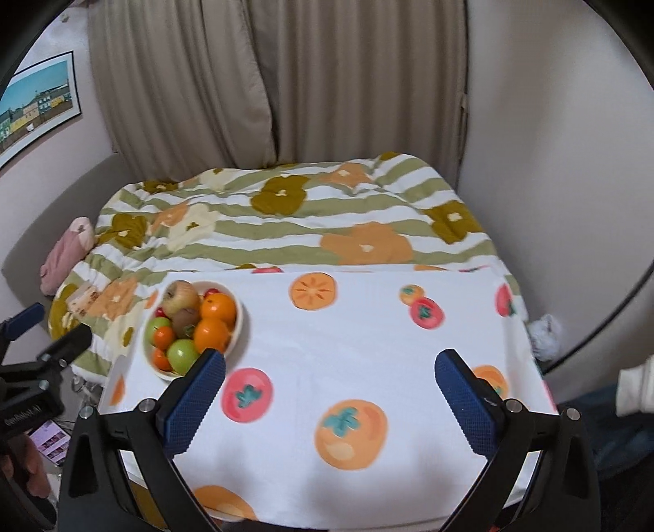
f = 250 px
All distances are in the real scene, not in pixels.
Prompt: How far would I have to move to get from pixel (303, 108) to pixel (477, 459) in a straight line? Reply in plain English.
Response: The straight-line distance between pixel (303, 108) and pixel (477, 459) is 143 cm.

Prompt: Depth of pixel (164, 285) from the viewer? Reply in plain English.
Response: The range from the camera to pixel (164, 285) is 47 cm.

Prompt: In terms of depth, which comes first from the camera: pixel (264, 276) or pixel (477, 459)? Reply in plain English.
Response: Of pixel (264, 276) and pixel (477, 459), nearest the camera position is pixel (477, 459).

